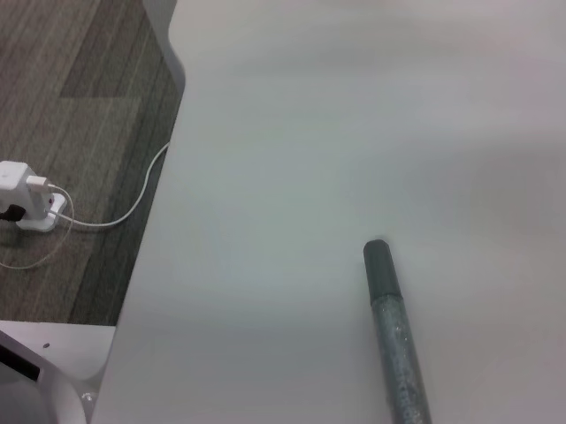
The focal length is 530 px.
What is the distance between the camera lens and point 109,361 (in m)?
0.254

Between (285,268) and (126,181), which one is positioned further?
(126,181)

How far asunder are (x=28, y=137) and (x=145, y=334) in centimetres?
131.8

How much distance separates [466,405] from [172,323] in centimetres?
13.8

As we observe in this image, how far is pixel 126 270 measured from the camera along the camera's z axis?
1.151m

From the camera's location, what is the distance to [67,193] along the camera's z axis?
1280mm

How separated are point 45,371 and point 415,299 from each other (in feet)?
1.648

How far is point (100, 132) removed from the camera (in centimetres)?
138.3

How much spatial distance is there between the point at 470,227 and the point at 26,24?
176.7 centimetres

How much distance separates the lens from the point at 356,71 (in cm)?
34.1

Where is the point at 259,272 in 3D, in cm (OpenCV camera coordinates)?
(-1.5, 3.0, 27.0)

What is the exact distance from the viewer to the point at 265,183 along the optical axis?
0.300m

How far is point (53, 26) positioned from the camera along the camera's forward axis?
1649 millimetres

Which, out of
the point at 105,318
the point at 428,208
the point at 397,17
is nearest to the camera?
the point at 428,208

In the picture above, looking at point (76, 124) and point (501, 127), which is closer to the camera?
point (501, 127)

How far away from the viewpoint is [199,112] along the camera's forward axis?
336 millimetres

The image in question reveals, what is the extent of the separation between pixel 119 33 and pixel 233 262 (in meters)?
1.509

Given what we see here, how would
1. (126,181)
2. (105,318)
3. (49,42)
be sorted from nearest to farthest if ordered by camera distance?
(105,318) < (126,181) < (49,42)

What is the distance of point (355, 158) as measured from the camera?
0.994ft

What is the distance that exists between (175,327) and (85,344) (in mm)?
574

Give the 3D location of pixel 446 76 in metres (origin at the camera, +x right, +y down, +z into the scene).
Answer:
(0.096, -0.084, 0.331)

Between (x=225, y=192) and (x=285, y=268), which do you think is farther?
(x=225, y=192)

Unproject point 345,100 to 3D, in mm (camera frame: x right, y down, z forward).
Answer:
(34, -69, 329)
